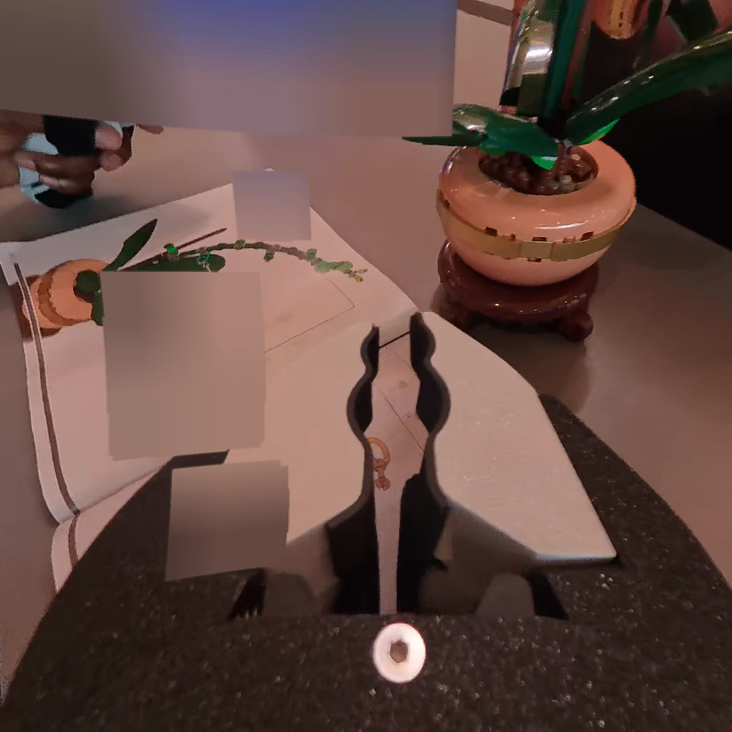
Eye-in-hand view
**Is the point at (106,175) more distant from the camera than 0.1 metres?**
yes

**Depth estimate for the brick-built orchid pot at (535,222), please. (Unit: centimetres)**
15.1 centimetres.

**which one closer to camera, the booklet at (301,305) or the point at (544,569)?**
The point at (544,569) is the nearer one.

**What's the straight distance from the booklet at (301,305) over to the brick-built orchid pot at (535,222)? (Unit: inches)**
That's roughly 5.1 inches.

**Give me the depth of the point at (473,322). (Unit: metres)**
About 0.214 metres.

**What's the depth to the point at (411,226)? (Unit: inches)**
The camera is 10.6 inches from the point at (411,226).

